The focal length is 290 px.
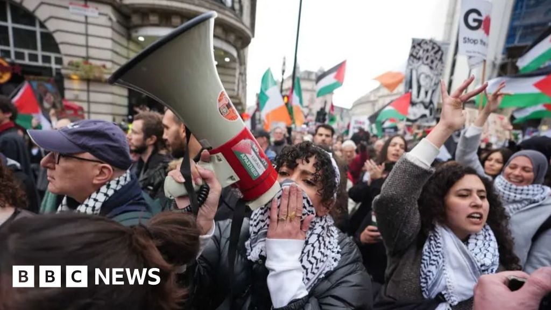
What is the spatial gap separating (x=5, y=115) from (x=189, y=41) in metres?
3.31

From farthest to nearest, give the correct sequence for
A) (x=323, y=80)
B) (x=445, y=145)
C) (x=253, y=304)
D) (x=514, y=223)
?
1. (x=323, y=80)
2. (x=445, y=145)
3. (x=514, y=223)
4. (x=253, y=304)

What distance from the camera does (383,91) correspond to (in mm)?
58906

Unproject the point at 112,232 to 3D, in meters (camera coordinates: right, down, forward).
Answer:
(-0.38, 0.18, 0.67)

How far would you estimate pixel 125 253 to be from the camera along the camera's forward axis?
0.66 meters

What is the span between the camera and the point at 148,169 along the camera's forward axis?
284cm

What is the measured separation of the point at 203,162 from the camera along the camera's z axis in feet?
3.58

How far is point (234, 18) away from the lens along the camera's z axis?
45.1 feet

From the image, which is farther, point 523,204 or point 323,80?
point 323,80

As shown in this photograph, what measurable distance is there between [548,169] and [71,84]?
12.8 meters

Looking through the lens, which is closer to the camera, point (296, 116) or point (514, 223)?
point (514, 223)

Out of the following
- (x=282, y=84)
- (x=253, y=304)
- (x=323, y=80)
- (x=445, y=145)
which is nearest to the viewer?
(x=253, y=304)

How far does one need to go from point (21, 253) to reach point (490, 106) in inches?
108

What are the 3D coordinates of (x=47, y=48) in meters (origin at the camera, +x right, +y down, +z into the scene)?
(-8.33, -3.88, 10.45)

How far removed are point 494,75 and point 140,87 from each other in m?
24.2

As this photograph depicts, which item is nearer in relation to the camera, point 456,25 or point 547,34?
point 547,34

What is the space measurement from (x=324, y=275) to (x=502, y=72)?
24727mm

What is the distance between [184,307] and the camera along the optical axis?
1078 mm

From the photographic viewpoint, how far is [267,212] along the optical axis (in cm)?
123

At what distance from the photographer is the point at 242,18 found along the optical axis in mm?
16344

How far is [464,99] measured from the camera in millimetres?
1439

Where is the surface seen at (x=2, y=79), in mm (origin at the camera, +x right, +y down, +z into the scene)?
(-8695, -2395, 9117)

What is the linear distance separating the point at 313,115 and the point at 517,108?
17171 mm
